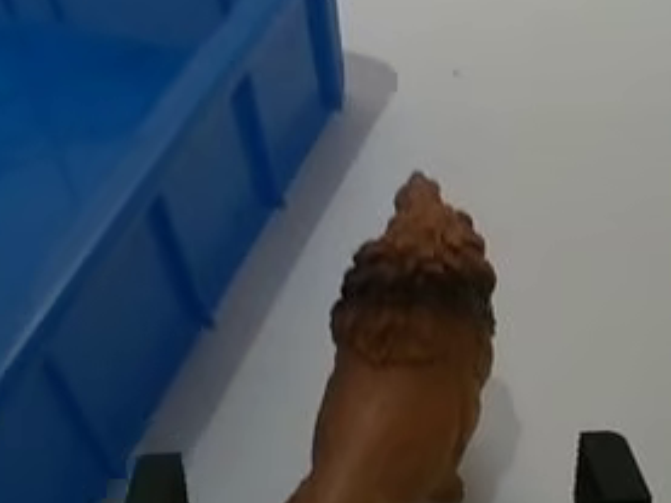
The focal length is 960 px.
Prompt: How far off is the point at [631, 351] from whoever took this picture? Answer in centimetres. Digits only.
Response: 24.8

Prompt: How far from the camera would you say the lion @ [393, 421] is? Answer in centimetres. Digits only.
Response: 18.3

Prompt: From the camera, how far is the point at [669, 501]? Answer in centimetres. Digits only.
Response: 22.0

Prompt: Straight-line distance, the point at [345, 467] to the lion @ [393, 421]? Answer in centimetres. Digits only.
Response: 1.3

Prompt: Determine the distance from the point at [129, 22] to the point at [168, 269]. Answer in centimetres. Digits only.
Response: 14.2

